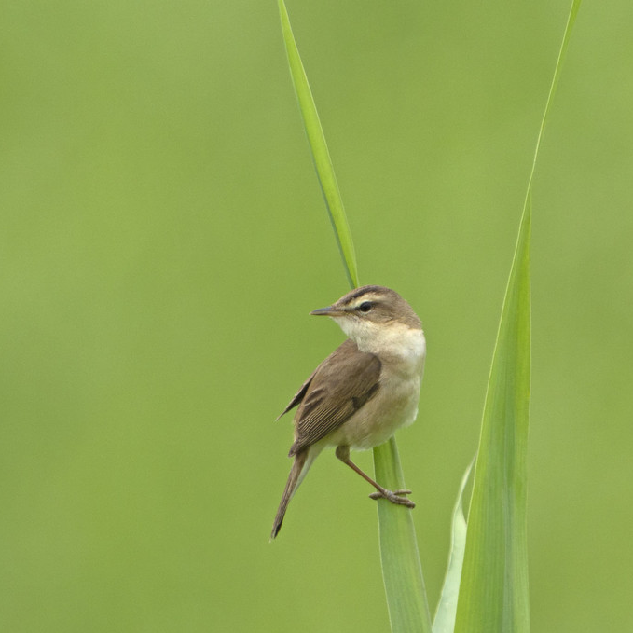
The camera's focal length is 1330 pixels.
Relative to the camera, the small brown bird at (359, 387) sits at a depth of 56 cm.
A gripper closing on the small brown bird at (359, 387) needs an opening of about 5 cm.
